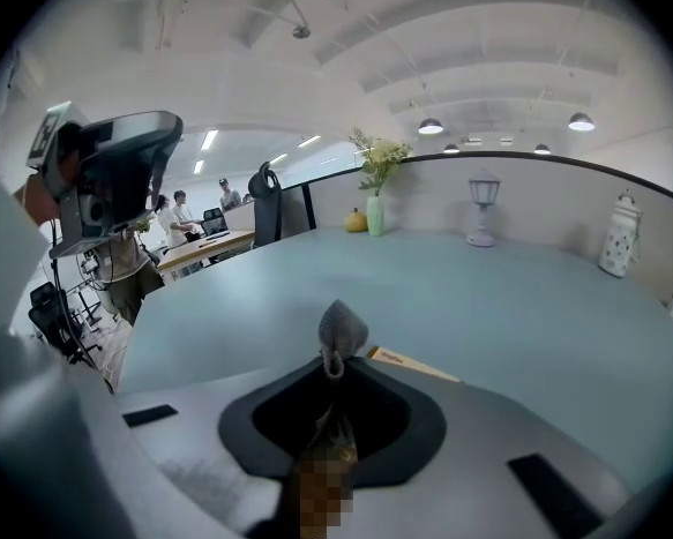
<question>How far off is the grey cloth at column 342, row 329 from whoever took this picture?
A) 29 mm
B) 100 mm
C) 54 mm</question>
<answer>B</answer>
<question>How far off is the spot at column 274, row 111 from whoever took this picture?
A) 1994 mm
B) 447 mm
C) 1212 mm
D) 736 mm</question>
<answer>A</answer>
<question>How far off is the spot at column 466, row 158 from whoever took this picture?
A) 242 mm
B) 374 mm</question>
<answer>B</answer>
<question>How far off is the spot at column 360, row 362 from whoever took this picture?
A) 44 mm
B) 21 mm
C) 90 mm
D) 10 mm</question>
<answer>C</answer>
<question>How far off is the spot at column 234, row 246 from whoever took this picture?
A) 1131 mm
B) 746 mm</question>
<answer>A</answer>
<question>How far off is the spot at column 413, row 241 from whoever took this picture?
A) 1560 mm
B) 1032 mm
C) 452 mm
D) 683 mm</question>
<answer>C</answer>
